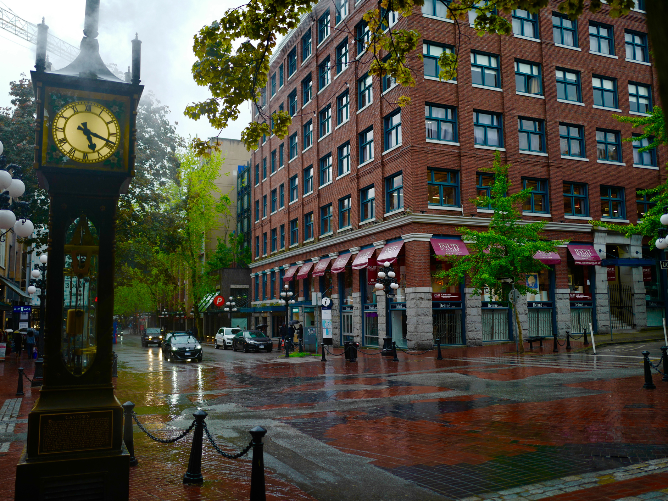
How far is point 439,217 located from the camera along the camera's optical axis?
27918 mm

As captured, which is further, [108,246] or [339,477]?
[339,477]

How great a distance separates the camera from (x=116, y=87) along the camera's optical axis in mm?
5942

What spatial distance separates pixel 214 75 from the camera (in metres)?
7.85

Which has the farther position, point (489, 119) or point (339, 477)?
point (489, 119)

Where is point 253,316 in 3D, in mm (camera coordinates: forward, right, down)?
(50499, -7573, 6215)

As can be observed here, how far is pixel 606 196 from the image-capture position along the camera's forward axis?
110 ft

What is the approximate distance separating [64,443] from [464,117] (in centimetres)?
2767

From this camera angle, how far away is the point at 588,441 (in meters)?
8.07

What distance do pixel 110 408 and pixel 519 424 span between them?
23.2ft

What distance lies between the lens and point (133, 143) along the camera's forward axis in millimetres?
5999

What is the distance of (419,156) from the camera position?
28030 mm

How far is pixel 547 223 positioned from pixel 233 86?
26.5 meters

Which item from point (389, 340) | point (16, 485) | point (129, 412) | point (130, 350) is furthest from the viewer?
point (130, 350)

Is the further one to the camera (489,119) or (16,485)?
(489,119)

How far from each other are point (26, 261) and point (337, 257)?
33.7 m

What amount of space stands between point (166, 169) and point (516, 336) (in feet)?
64.4

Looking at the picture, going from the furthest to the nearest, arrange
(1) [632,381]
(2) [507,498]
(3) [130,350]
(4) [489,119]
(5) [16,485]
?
(3) [130,350] > (4) [489,119] > (1) [632,381] > (2) [507,498] > (5) [16,485]

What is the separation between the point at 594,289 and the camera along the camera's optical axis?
105ft

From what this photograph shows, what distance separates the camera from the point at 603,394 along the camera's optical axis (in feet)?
40.3

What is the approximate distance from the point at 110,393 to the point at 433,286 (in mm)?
24130

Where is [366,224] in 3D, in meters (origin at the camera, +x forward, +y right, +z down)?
(32.09, 1.91, -1.54)

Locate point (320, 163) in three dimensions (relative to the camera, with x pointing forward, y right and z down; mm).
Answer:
(38522, -960, -6205)
